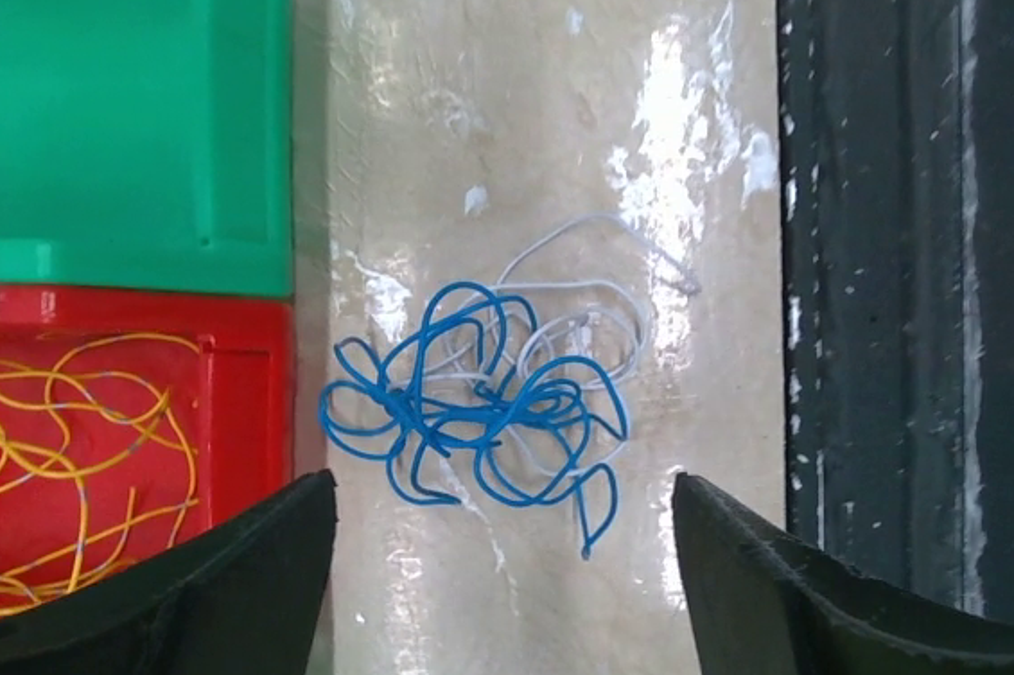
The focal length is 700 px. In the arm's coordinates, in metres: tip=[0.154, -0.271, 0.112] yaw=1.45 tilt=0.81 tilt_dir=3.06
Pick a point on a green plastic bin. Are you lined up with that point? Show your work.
Green plastic bin: at (124, 65)
Going straight down, the gripper lands at: (523, 437)
Gap right in the picture ≈ -0.138 m
Gap up in the picture ≈ 0.127 m
Picture right, in the arm's axes = (cos(yaw), sin(yaw)) = (cos(1.45), sin(1.45)) = (0.121, 0.993)
Picture up, in the arm's axes = (-sin(yaw), cos(yaw)) = (-0.993, 0.121)
Move = gap right * picture right + gap up * picture up = -0.138 * (0.121, 0.993) + 0.127 * (-0.993, 0.121) = (-0.143, -0.122) m
Target = tip + move = (0.154, -0.271) + (-0.143, -0.122) = (0.011, -0.393) m
Distance to move = sqrt((-0.143)^2 + (-0.122)^2) = 0.188 m
Lined up (within 0.02 m)? 0.188 >= 0.02, so no
